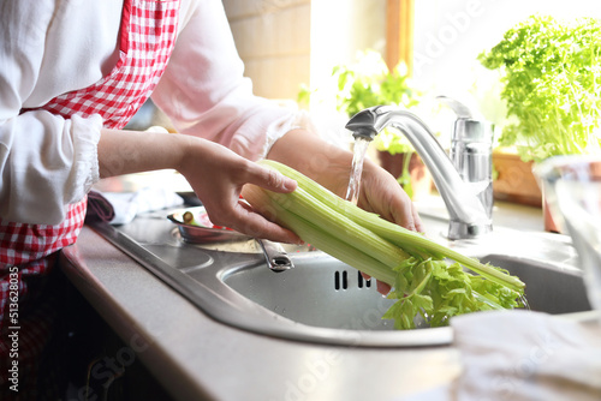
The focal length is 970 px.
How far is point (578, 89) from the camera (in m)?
1.341
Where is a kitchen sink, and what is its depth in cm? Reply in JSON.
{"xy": [334, 283], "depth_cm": 123.5}
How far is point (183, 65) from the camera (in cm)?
136.8
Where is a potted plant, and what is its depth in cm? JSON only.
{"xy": [378, 93], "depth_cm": 165.6}
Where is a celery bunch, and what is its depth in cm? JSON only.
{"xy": [387, 253], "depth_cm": 110.0}
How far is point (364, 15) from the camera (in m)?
1.967
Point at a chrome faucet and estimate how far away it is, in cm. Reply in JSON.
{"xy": [444, 167], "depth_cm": 124.9}
